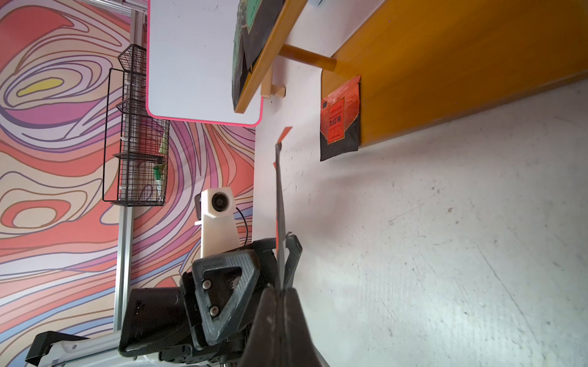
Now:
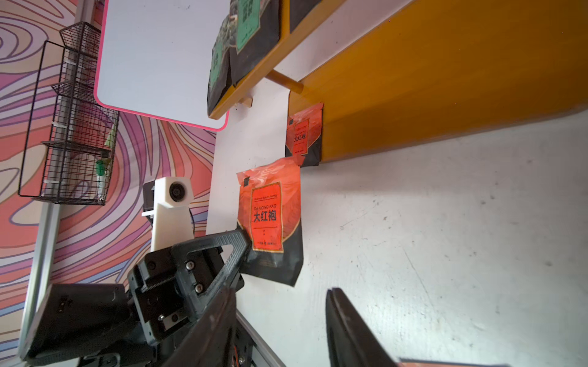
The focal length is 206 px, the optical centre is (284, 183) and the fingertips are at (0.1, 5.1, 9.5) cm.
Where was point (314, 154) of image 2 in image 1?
[353, 137]
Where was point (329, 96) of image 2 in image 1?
[366, 66]
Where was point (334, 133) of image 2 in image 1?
[375, 109]
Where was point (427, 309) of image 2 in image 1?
[523, 336]
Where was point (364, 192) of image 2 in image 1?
[418, 178]
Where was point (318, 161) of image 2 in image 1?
[358, 145]
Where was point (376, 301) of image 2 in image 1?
[442, 316]
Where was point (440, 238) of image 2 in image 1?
[544, 237]
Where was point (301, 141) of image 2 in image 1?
[336, 124]
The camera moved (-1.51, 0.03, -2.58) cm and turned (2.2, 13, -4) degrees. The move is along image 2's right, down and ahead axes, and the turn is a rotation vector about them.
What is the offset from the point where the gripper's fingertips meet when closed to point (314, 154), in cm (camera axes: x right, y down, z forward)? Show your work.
In image 1: (353, 137)
Lens distortion: small
Without the rotation = (353, 137) rotated by (-2.2, -13, 4) degrees = (306, 150)
Shift in x = 306 - 314 = -8 px, too small to triangulate
Depth by eye ≈ 28.9 cm
Right of the camera ≈ 4.3 cm
Down from the camera ≈ -3.8 cm
Offset = (right, down, depth) - fingertips = (4.3, -3.8, 28.9) - (0.1, 5.1, 9.5) = (4.2, -8.9, 19.4) cm
Between the fingers? no
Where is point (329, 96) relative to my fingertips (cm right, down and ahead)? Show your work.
In image 1: (366, 66)
Lens distortion: small
Without the rotation = (366, 66) rotated by (-2.2, -13, 4) degrees = (321, 87)
Shift in y = 87 - 96 = -9 px, too small to triangulate
Depth by eye ≈ 28.6 cm
Right of the camera ≈ 6.3 cm
Down from the camera ≈ -11.3 cm
Offset = (right, down, depth) - fingertips = (6.3, -11.3, 28.6) - (0.1, 5.1, 9.5) = (6.2, -16.4, 19.1) cm
Between the fingers? no
